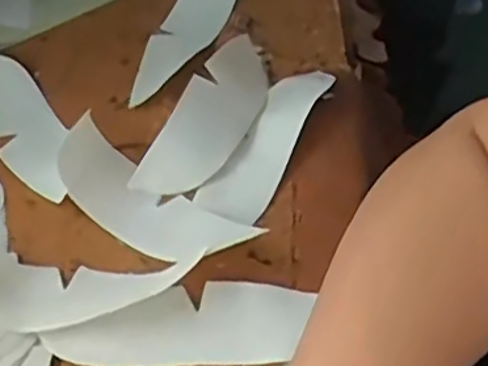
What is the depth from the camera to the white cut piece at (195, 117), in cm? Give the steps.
Edge pixels: (248, 35), (149, 192)
Physical size across the view ≈ 14.4 cm
Size in pixels = √((248 - 149)² + (192 - 35)²) = 186 px
Focal length ≈ 730 px
Distance = focal length · physical size / size in pixels = 730 · 14.4 / 186 = 56.5 cm
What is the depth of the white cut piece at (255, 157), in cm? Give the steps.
Edge pixels: (323, 72), (220, 216)
Physical size across the view ≈ 13.6 cm
Size in pixels = √((323 - 220)² + (216 - 72)²) = 177 px
Distance = focal length · physical size / size in pixels = 730 · 13.6 / 177 = 56.1 cm
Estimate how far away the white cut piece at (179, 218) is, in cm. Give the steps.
Edge pixels: (69, 130), (237, 244)
Physical size across the view ≈ 14.0 cm
Size in pixels = √((237 - 69)² + (244 - 130)²) = 203 px
Distance = focal length · physical size / size in pixels = 730 · 14.0 / 203 = 50.3 cm
